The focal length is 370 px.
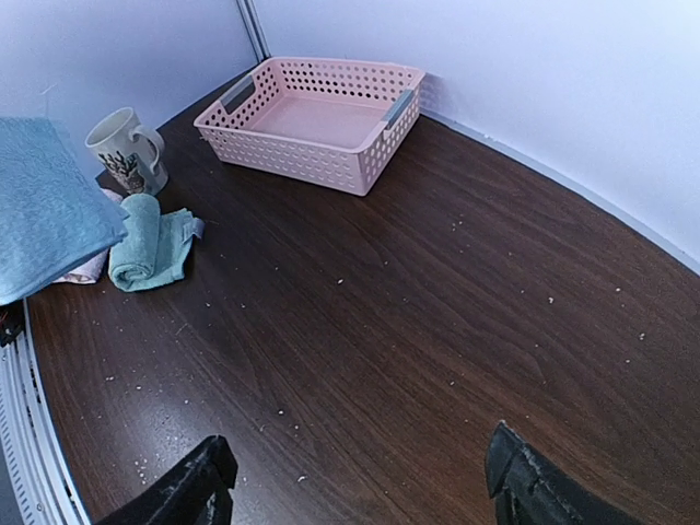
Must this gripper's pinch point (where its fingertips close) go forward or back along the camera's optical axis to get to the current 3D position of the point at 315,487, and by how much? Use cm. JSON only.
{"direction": "forward", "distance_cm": 19.1}

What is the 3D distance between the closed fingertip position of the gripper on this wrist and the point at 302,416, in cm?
25.3

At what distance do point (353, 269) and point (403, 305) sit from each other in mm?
70

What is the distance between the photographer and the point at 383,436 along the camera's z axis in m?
0.30

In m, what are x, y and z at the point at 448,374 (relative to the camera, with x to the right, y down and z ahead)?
(0.086, 0.105, 0.324)

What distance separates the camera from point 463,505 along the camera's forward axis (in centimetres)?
25.5

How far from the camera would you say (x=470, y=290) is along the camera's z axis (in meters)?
0.37

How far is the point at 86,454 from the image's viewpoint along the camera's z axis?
0.32m

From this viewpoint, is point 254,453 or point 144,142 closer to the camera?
point 254,453

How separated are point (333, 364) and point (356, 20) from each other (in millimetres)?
543

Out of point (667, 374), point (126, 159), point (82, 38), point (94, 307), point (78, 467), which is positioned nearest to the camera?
point (667, 374)

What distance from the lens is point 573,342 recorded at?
316 mm

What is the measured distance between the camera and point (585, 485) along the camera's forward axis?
240mm

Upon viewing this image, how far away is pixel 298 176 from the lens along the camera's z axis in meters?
0.49

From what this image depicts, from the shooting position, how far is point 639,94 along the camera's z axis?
29.3 cm

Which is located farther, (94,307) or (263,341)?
(94,307)

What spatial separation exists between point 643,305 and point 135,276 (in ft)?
2.00

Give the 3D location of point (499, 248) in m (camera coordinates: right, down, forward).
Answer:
(0.159, -0.013, 0.390)

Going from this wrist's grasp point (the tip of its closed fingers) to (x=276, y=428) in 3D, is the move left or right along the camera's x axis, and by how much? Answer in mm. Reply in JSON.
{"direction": "left", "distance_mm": 76}

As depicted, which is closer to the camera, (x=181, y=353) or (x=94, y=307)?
(x=181, y=353)

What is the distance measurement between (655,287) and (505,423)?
0.793ft

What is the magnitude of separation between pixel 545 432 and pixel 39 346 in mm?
670

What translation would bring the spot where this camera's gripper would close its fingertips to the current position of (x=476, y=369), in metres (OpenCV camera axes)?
(0.110, 0.046, 0.230)

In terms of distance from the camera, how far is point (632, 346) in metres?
0.30

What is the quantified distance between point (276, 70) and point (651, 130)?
1.928 feet

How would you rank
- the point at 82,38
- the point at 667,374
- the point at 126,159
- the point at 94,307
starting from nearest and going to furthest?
the point at 667,374 → the point at 94,307 → the point at 126,159 → the point at 82,38

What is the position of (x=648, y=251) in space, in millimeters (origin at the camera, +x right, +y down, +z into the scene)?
(354, -11, 352)
